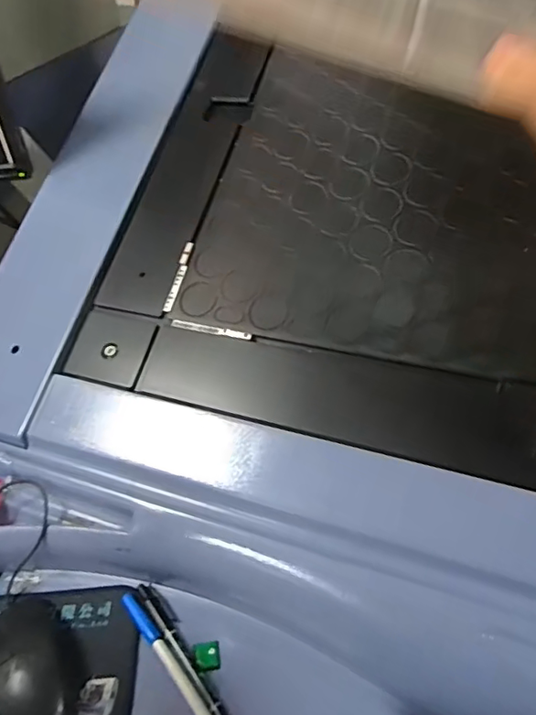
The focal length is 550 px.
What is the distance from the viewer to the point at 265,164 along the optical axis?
1.848 ft

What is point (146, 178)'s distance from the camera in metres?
0.58

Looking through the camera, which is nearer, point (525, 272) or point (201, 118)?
point (525, 272)

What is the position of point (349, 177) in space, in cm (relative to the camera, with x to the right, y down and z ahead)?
(7.9, -17.4, 52.9)

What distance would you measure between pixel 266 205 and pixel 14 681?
454mm

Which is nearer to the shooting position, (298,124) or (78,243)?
(298,124)

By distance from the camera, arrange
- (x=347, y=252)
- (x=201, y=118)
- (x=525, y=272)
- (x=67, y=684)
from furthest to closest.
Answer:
(x=201, y=118)
(x=347, y=252)
(x=525, y=272)
(x=67, y=684)

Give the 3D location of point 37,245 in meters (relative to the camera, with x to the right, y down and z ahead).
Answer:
(-0.261, -0.127, 0.614)

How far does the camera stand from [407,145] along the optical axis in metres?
0.53

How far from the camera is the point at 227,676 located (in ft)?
1.40

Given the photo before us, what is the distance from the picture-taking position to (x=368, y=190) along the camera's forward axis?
20.38 inches

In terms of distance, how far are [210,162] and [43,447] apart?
33.5 centimetres

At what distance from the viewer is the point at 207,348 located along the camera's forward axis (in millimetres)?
491

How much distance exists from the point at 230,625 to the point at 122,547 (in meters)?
0.11

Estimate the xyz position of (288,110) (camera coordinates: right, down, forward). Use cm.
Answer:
(2.2, -26.3, 58.4)

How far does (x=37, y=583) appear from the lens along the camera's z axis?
477 millimetres

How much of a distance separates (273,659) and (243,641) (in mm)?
28

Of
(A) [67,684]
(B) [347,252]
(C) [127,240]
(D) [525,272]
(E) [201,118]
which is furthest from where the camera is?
(E) [201,118]

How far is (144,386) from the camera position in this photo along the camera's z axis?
0.49m

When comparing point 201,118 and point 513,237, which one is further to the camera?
point 201,118

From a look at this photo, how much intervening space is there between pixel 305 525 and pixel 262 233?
0.932 ft

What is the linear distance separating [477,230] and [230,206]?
23.6cm

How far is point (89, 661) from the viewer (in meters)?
0.42
